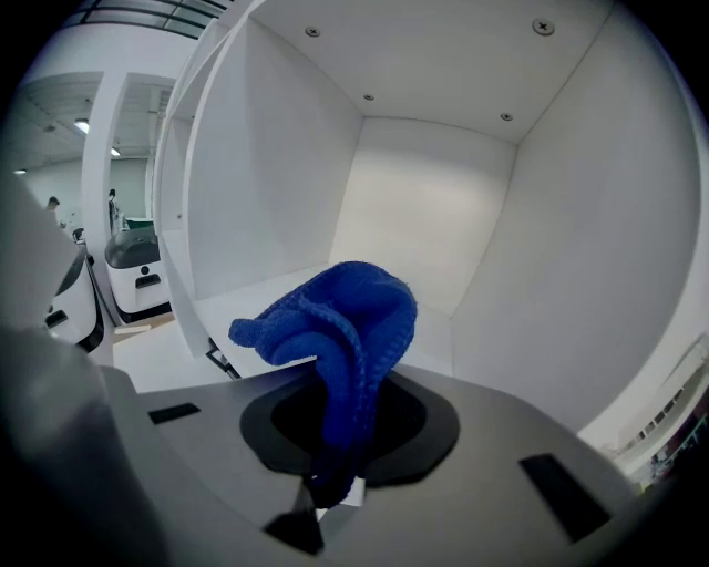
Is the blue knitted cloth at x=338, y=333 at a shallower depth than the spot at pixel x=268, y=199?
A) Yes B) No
A) Yes
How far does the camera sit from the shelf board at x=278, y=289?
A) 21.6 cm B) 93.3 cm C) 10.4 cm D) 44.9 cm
A) 21.6 cm
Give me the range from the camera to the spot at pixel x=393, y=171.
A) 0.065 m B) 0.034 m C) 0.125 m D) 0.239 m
D) 0.239 m
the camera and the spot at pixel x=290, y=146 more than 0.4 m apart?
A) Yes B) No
B) No
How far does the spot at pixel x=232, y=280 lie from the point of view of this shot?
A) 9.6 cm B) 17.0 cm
B) 17.0 cm
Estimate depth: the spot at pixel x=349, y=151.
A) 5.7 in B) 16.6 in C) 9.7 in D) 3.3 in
C) 9.7 in
